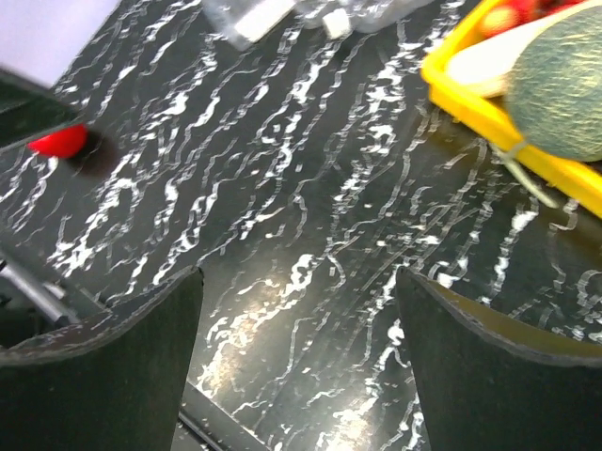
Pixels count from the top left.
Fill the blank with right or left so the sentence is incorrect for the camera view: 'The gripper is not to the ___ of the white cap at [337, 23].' Left
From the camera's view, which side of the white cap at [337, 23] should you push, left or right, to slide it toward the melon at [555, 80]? Left
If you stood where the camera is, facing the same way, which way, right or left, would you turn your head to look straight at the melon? Right
